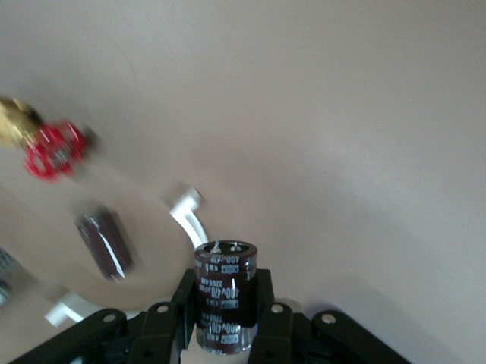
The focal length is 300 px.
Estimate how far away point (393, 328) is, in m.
0.361
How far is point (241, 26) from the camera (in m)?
0.244
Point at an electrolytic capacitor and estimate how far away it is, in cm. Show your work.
Pixel: (226, 292)
Edge pixels: (197, 297), (256, 297)
Apparent size = 256 - 197 = 59 px
Physical size: about 2.7 cm
Distance = focal length * physical size / apparent size = 300 * 2.7 / 59 = 13.7 cm
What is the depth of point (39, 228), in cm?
28.7
